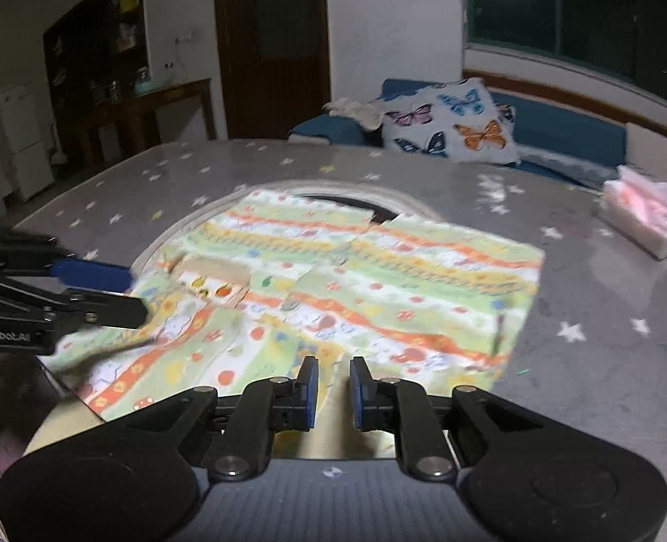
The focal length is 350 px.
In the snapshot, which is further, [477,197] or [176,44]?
[176,44]

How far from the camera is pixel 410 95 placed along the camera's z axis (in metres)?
1.49

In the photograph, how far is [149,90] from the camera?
215.0cm

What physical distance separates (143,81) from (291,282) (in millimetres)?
2859

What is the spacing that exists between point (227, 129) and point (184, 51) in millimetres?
784

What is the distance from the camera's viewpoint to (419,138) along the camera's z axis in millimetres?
1380

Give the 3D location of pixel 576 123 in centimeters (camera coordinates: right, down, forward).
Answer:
(123.7, -76.3, 131.7)

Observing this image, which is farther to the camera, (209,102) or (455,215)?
(209,102)

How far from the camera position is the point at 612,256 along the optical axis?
0.960ft

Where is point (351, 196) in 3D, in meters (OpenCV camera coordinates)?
(0.021, -0.091, 0.414)

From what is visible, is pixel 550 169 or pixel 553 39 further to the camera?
pixel 553 39

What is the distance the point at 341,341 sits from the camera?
0.21 meters

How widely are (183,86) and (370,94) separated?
1286 millimetres

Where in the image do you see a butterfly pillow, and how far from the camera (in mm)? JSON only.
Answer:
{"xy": [452, 122], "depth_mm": 1362}

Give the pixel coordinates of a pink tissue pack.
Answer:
(644, 219)

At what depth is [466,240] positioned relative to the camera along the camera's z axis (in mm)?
308

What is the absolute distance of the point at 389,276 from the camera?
276mm

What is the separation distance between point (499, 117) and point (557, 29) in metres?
1.33

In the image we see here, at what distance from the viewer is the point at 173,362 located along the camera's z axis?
0.18 meters
